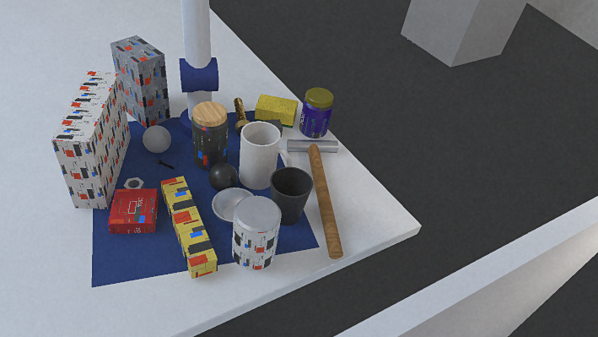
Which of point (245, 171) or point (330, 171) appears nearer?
point (245, 171)

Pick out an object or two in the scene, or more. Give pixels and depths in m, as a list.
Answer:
- hammer (321, 187): 0.832 m
- ball (223, 176): 0.782 m
- box (133, 211): 0.721 m
- jar (209, 134): 0.788 m

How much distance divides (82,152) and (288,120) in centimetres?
46.5

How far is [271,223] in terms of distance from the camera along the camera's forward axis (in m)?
0.64

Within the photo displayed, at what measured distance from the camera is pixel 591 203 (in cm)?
42.4

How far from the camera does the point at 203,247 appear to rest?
67.9cm

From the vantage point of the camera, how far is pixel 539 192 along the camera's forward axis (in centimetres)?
207.1

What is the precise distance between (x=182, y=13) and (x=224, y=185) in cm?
32.8

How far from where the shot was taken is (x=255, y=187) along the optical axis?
2.733 ft

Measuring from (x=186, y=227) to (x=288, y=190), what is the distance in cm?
20.0

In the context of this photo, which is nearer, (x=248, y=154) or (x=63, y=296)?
(x=63, y=296)

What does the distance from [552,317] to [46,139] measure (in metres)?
1.71

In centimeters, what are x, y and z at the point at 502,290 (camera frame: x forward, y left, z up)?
(38.8, -18.0, -10.8)

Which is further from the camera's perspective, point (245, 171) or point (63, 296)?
point (245, 171)

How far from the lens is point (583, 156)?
7.638ft

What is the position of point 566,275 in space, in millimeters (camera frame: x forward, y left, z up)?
(574, -347, -140)

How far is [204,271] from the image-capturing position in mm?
674

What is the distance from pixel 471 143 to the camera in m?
2.29
